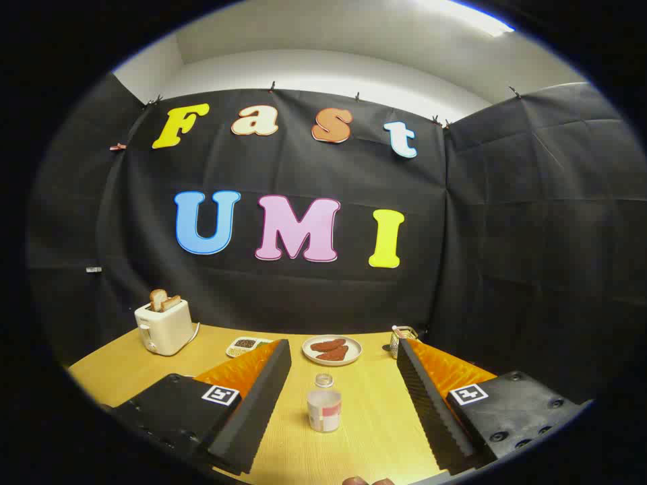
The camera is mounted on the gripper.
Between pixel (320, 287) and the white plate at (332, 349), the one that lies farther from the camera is pixel (320, 287).
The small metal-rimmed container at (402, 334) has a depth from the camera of 59 cm.
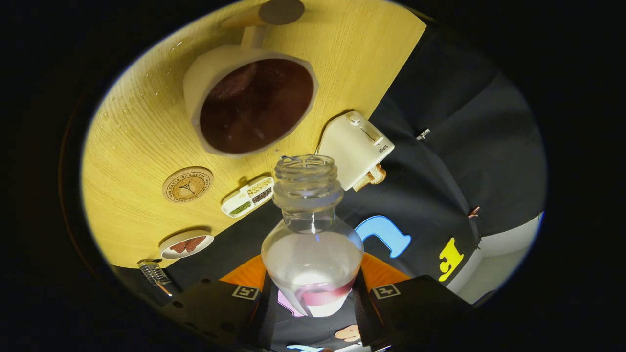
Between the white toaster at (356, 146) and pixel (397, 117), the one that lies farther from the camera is pixel (397, 117).
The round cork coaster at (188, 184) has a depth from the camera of 19 cm.
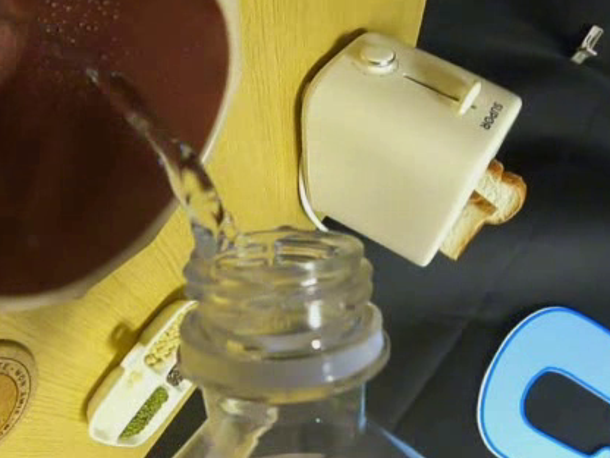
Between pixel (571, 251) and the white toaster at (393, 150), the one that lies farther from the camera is pixel (571, 251).
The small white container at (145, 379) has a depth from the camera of 34 cm.
